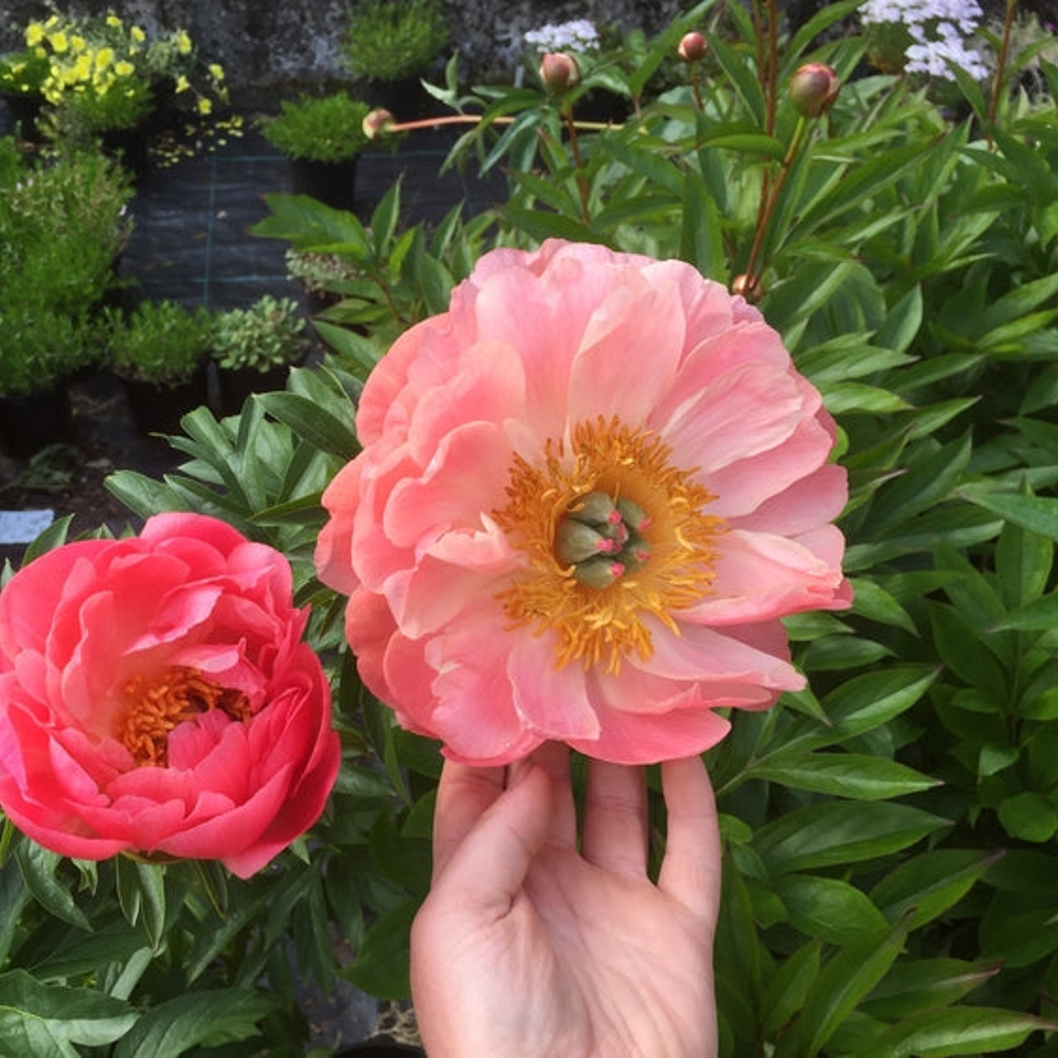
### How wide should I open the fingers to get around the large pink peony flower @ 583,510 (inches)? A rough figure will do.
Around 6 in

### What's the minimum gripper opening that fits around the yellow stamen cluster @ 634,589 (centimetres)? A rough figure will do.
Around 7 cm

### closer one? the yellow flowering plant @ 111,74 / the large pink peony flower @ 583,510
The large pink peony flower

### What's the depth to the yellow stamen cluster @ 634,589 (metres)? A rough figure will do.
Around 0.46 m

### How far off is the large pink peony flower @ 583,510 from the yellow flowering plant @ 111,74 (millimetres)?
Around 1395 mm

